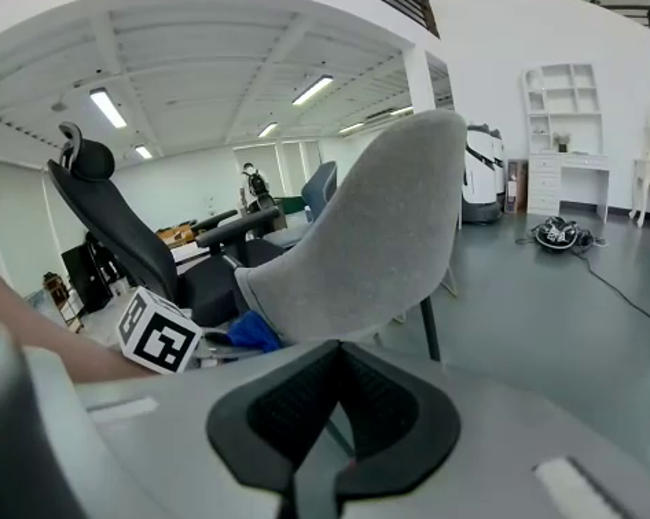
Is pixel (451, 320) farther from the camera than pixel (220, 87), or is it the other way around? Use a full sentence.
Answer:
Comparing how far pixel (451, 320) and pixel (220, 87) are from the camera, the farther is pixel (220, 87).
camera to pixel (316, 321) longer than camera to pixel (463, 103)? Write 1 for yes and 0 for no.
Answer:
0
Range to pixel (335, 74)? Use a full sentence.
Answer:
Looking through the camera, pixel (335, 74) is about 2795 millimeters away.
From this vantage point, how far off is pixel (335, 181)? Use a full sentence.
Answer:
The depth of pixel (335, 181) is 1102 millimeters.
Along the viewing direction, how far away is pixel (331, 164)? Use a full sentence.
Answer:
From the viewpoint of this photo, pixel (331, 164) is 1141 millimeters away.
